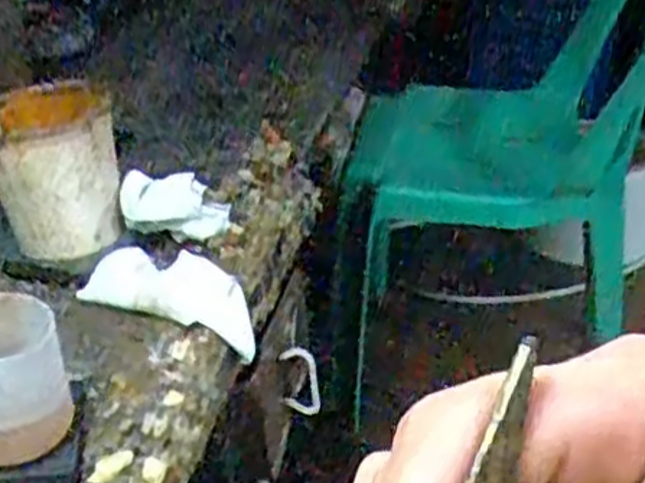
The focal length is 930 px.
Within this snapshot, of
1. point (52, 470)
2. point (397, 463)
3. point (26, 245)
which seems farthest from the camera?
point (26, 245)

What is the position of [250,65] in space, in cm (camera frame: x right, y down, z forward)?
(-5.2, -12.9, 69.6)

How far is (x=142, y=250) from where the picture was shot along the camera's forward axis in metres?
0.666

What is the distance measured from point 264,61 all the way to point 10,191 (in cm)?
19.7

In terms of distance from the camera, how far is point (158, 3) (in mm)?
721

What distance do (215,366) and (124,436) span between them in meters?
0.081

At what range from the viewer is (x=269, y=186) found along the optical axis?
70.8 centimetres

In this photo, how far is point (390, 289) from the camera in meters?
0.834

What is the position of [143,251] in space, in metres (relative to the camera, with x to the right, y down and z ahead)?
(-0.125, 0.007, 0.666)

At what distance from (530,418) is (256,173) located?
54.7 centimetres

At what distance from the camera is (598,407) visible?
0.173 m

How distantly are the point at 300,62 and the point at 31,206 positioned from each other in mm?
212

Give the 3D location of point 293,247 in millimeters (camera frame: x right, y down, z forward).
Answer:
(-22, 5, 724)

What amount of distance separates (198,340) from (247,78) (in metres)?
0.223

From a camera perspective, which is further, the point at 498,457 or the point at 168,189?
the point at 168,189

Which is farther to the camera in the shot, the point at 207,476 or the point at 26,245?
the point at 26,245

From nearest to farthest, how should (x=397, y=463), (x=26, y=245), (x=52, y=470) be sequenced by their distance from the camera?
1. (x=397, y=463)
2. (x=52, y=470)
3. (x=26, y=245)

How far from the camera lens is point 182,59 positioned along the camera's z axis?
2.423ft

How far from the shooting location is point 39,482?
0.483m

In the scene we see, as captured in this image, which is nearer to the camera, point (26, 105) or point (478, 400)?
point (478, 400)

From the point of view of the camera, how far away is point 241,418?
57.3 centimetres

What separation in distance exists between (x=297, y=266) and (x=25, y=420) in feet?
0.959

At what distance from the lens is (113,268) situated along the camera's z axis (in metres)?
0.645
